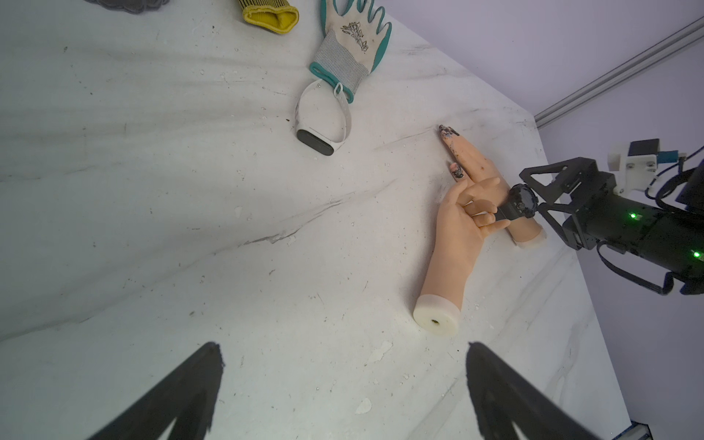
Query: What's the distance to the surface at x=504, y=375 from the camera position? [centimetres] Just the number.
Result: 7.6
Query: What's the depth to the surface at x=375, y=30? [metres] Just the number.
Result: 0.400
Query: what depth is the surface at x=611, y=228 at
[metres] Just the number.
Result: 0.311
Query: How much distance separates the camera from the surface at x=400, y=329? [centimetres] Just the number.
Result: 28.1
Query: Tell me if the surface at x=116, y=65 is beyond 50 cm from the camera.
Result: Nope
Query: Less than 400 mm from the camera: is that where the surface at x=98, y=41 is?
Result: Yep
